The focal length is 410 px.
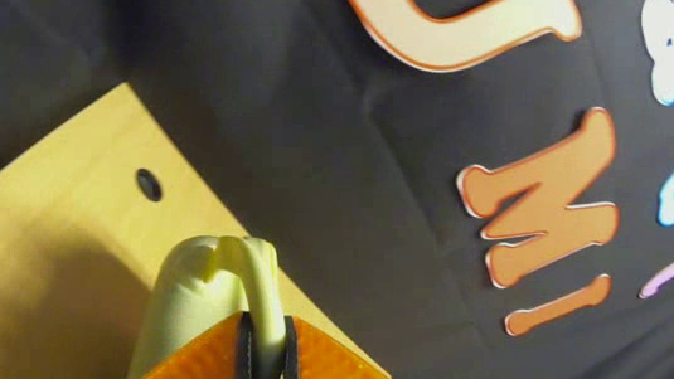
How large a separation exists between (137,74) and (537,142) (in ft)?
2.120

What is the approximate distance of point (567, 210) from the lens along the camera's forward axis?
67.8 centimetres

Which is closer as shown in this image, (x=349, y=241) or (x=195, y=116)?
(x=195, y=116)

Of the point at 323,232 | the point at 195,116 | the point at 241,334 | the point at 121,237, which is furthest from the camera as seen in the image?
the point at 323,232

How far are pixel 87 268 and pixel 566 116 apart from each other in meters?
0.689

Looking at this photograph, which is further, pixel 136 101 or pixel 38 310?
pixel 136 101

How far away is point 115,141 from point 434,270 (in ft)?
2.094

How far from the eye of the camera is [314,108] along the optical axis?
0.567 metres

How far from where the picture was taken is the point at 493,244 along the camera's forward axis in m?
0.736

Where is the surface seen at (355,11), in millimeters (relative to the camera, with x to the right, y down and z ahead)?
(32, -257, 468)

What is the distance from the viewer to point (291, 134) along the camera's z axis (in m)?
0.598

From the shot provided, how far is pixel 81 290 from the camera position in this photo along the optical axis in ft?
1.042

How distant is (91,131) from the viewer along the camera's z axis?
1.441 feet

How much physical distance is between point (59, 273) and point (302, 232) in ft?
1.552

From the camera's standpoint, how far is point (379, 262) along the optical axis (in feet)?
2.540

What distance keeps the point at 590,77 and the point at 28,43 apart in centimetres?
84.9

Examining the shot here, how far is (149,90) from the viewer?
553 millimetres

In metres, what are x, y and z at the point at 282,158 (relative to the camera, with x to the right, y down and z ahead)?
(-0.086, -0.056, 0.629)

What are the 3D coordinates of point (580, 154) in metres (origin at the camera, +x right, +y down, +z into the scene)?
(0.425, -0.053, 0.599)

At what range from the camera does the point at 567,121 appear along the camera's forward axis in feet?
1.842

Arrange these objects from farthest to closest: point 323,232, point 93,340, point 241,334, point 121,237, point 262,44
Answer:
point 323,232, point 262,44, point 121,237, point 93,340, point 241,334

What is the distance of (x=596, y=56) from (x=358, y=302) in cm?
71.9

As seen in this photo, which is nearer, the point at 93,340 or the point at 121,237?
the point at 93,340
